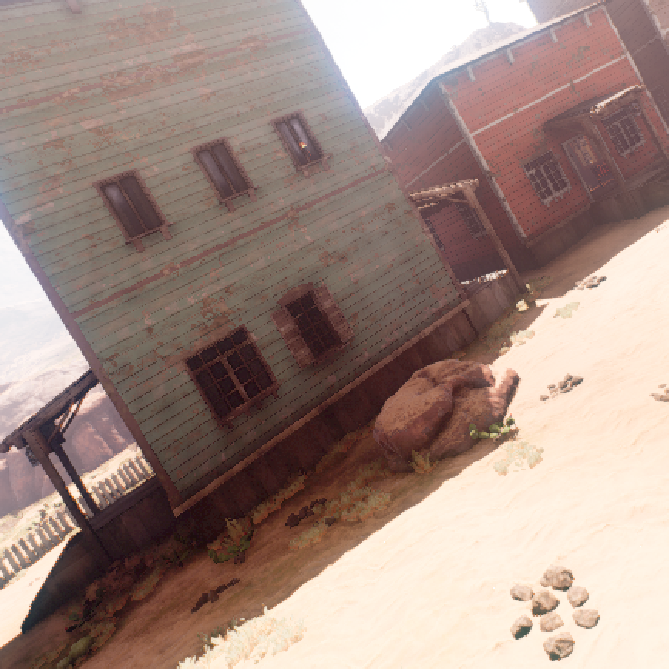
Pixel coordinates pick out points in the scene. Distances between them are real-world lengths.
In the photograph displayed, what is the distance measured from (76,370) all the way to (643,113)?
221 ft

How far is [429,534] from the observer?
544 cm

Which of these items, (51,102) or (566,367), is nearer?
(566,367)

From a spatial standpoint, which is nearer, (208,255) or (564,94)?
(208,255)

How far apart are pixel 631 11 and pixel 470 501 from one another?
70.5ft

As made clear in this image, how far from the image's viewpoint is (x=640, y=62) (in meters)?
18.4

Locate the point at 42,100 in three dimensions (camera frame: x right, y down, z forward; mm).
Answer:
(-5596, -4542, 9630)

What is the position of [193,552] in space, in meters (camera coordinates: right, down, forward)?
(-2.67, 4.16, 10.56)

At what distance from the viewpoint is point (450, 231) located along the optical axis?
19392 mm

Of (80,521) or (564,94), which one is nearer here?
(80,521)

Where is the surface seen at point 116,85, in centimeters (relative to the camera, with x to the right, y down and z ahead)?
(-448, -517, 1011)

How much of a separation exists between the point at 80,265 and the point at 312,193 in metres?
4.98

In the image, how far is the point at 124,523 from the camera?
12.4 m

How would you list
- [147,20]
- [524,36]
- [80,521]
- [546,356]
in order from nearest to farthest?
[546,356]
[147,20]
[80,521]
[524,36]

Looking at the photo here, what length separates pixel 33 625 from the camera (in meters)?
12.1

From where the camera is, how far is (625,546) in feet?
11.5

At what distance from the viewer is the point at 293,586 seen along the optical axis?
608cm

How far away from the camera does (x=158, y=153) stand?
1032 centimetres

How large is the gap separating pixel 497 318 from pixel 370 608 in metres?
9.64

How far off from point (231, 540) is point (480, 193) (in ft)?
41.6

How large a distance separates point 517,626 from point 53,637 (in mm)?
10610

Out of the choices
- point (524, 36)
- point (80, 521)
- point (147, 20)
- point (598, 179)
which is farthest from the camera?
point (598, 179)

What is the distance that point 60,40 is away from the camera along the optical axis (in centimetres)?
981
